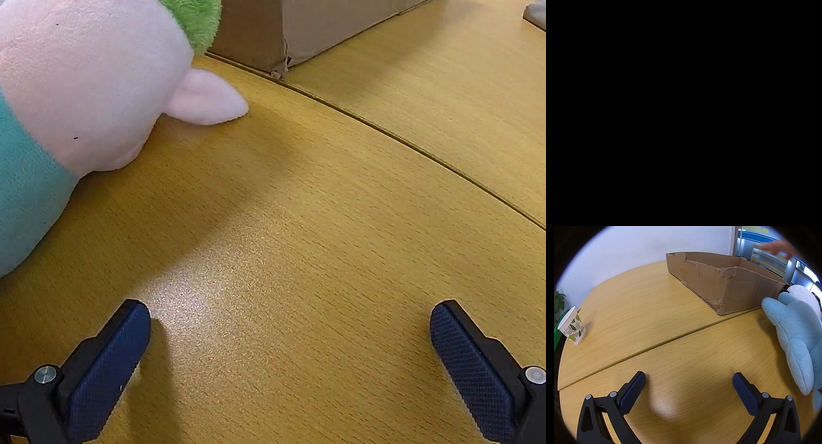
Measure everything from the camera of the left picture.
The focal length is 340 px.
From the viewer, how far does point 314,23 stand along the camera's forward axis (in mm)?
177

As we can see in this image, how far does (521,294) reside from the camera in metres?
0.11

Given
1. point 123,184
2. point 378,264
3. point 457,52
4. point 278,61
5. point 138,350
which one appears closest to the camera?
point 138,350

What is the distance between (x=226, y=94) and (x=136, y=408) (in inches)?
5.72

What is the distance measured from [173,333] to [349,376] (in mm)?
64

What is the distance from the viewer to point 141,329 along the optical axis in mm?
104

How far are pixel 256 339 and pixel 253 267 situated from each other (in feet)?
0.09

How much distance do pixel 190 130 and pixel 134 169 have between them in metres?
0.04

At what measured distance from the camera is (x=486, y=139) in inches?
6.30

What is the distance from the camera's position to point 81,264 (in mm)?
131

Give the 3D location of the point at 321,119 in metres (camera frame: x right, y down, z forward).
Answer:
(0.026, -0.054, 0.171)

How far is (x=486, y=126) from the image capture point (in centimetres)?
16.6

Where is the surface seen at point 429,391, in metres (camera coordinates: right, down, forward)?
(0.052, 0.059, 0.096)

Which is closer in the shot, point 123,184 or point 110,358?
point 110,358

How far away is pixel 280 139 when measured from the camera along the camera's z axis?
16.4 centimetres

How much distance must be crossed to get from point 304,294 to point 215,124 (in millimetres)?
103

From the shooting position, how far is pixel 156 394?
0.10 m

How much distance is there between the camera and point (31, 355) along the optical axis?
10.7 centimetres

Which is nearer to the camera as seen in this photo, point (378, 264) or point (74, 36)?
point (74, 36)

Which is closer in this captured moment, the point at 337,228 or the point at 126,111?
the point at 126,111

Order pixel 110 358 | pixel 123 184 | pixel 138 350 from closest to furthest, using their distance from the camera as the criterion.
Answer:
1. pixel 110 358
2. pixel 138 350
3. pixel 123 184

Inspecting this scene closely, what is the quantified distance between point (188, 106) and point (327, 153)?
0.232 ft

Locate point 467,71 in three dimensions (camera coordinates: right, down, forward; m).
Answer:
(0.145, -0.112, 0.202)
